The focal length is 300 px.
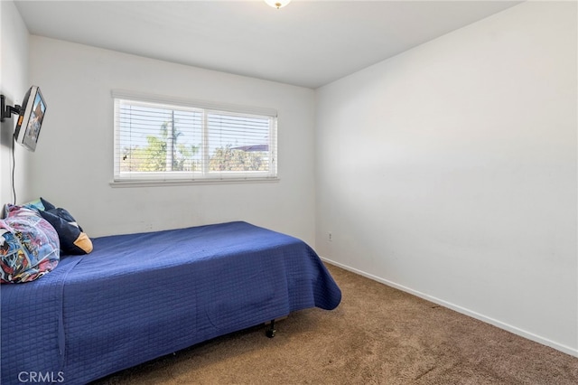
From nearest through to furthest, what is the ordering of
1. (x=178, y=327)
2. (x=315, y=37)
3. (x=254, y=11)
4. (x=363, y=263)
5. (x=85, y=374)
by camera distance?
(x=85, y=374)
(x=178, y=327)
(x=254, y=11)
(x=315, y=37)
(x=363, y=263)

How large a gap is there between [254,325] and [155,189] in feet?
5.83

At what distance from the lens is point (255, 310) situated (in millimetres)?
2057

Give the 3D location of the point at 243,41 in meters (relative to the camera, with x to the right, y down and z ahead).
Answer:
(-0.40, -1.33, 2.62)

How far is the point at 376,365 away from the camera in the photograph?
5.98ft

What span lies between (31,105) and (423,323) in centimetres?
307

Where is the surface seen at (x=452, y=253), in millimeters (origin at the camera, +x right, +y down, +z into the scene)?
(1427, 531, 2590)

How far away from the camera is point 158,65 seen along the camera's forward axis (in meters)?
3.04

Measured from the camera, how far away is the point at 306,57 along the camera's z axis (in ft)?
9.84

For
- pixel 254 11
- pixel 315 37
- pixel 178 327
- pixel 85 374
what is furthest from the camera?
pixel 315 37

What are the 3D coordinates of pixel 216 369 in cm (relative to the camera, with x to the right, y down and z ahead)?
(-44, 106, 179)

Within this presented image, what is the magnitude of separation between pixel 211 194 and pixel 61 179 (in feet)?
4.50

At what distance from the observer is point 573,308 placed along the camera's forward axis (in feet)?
6.36

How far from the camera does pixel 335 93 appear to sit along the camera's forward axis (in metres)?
3.79

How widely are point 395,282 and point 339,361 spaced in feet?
4.82

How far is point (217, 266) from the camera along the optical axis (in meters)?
1.97

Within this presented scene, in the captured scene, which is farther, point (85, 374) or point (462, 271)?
point (462, 271)

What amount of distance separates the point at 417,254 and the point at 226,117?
256 centimetres

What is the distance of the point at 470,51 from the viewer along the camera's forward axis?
2408 mm

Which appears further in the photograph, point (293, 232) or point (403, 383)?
point (293, 232)

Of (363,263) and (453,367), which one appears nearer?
(453,367)

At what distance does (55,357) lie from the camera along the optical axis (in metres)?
1.43

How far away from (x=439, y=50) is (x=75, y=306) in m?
3.22
